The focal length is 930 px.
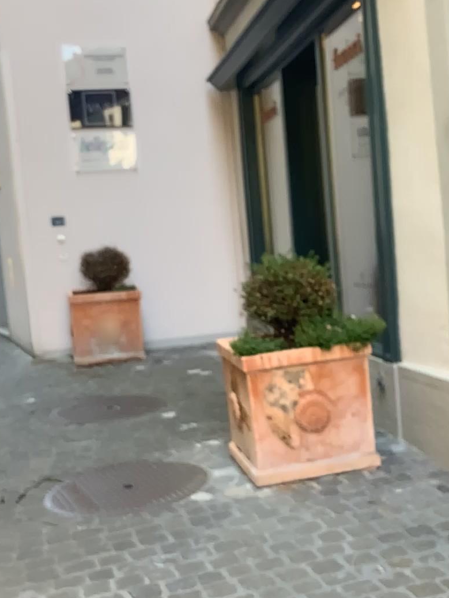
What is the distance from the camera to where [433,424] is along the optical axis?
157 inches

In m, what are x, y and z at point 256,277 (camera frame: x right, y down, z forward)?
(0.14, -0.09, 4.06)

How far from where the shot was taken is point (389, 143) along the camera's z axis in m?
4.20

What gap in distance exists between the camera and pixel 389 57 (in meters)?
4.05

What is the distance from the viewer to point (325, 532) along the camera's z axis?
10.8ft

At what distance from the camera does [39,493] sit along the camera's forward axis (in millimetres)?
4064

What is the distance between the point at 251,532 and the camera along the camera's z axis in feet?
11.1

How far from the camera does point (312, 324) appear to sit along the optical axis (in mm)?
3920

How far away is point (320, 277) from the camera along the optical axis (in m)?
3.98

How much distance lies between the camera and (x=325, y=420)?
3.89m
